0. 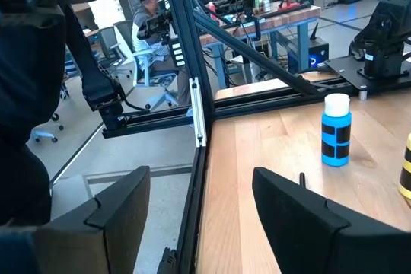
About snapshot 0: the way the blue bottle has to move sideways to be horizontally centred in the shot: left.
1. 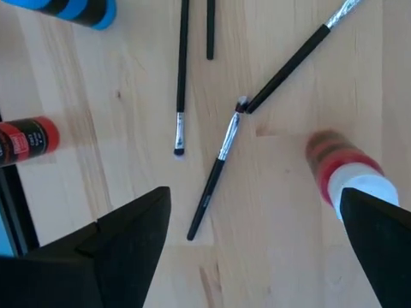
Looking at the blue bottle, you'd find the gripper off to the right in this shot.
